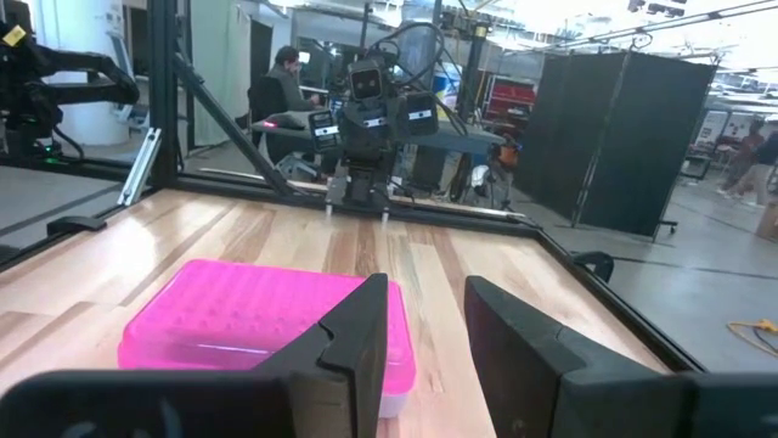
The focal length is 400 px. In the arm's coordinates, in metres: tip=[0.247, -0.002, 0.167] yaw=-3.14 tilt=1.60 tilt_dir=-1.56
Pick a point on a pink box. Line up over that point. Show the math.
Pink box: at (231, 310)
Going straight down, the gripper lands: below the picture
Error right in the picture ≈ -0.108 m
Error up in the picture ≈ 0.166 m
Picture right, in the arm's axes = (cos(yaw), sin(yaw)) = (cos(-3.14), sin(-3.14)) = (-1.000, -0.002)
Picture up, in the arm's axes = (-sin(yaw), cos(yaw)) = (0.002, -1.000)
Move = error right × picture right + error up × picture up = -0.108 × (-1.000, -0.002) + 0.166 × (0.002, -1.000) = (0.108, -0.166) m
New position = tip + move = (0.247, -0.002) + (0.108, -0.166) = (0.355, -0.168) m
Length of the move = √(0.108² + (-0.166)²) = 0.198 m
Lined up before moving (within 0.02 m)? 0.198 ≥ 0.02, so no
